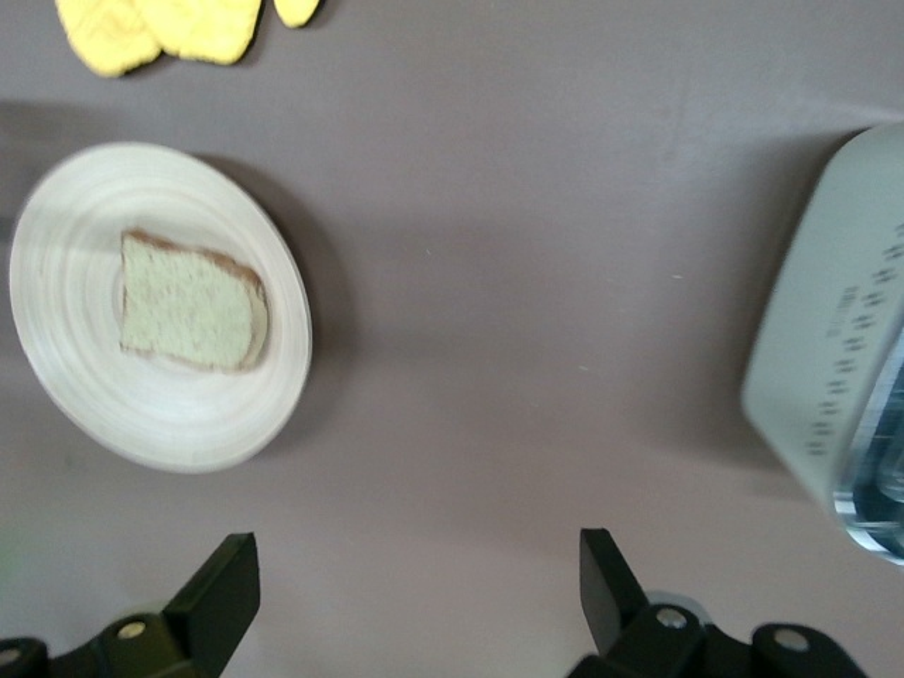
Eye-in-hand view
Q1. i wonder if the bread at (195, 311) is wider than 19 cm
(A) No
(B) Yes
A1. (A) No

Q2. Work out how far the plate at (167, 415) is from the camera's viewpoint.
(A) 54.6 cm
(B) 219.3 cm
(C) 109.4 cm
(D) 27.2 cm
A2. (A) 54.6 cm

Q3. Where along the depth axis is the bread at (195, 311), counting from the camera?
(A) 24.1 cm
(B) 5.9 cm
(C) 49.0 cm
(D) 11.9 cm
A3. (C) 49.0 cm

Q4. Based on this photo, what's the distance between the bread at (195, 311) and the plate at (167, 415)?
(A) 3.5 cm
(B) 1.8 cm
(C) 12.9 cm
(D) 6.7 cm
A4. (C) 12.9 cm

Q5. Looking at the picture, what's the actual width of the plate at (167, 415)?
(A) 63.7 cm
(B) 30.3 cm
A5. (B) 30.3 cm

